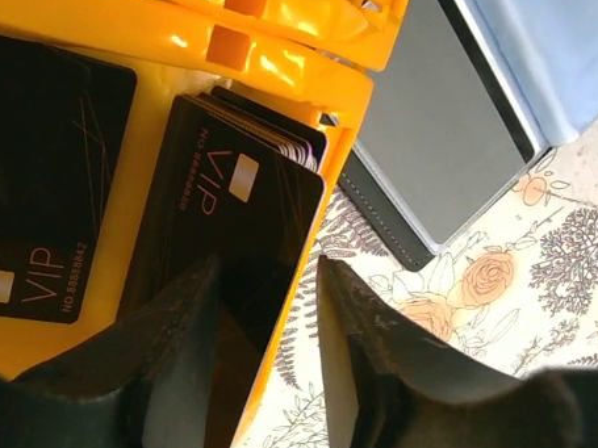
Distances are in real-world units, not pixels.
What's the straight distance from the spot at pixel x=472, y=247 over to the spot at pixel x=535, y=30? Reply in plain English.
distance from the spot at pixel x=472, y=247 to the spot at pixel x=535, y=30 is roughly 90 millimetres

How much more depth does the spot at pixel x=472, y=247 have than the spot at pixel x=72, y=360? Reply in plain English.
The depth of the spot at pixel x=472, y=247 minus the depth of the spot at pixel x=72, y=360 comes out to 164 millimetres.

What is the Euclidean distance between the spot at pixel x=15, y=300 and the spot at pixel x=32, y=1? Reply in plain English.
The straight-line distance between the spot at pixel x=15, y=300 and the spot at pixel x=32, y=1 is 115 millimetres.

